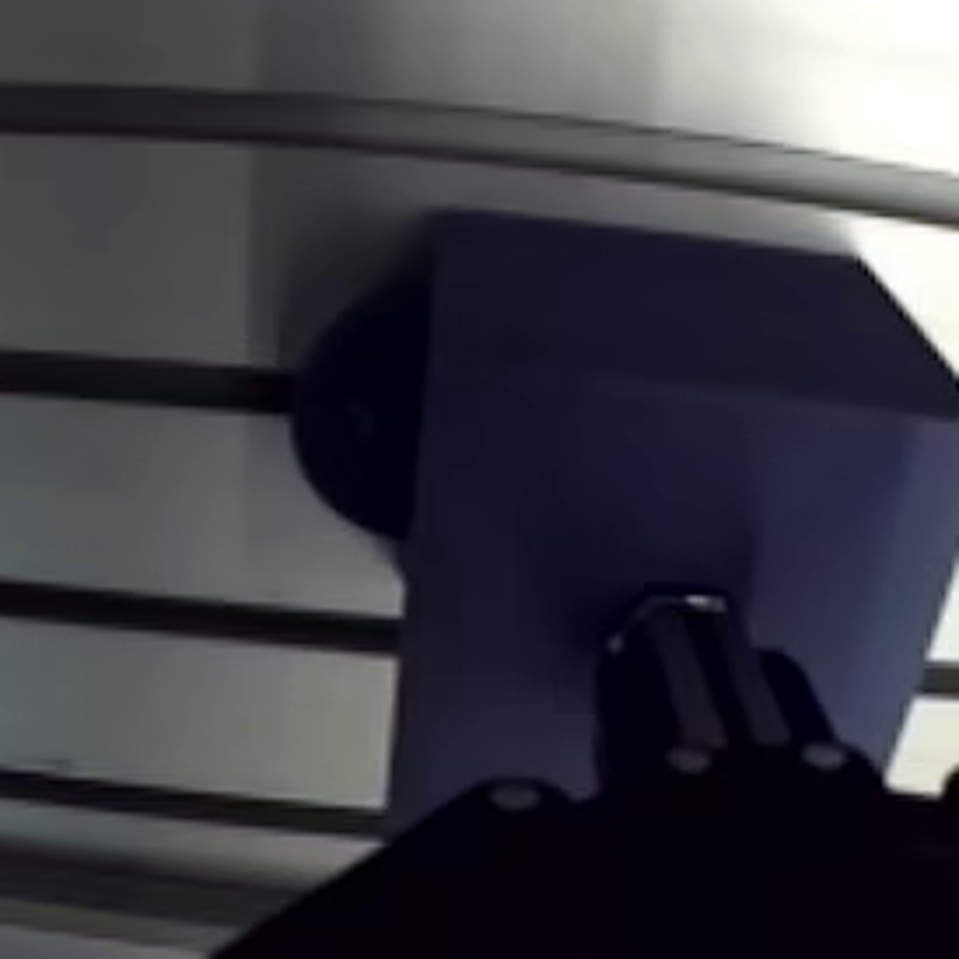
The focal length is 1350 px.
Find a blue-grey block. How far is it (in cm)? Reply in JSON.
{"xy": [705, 421], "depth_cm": 16.5}
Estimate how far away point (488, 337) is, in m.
0.17
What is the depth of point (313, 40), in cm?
20.7
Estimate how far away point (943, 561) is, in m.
0.17
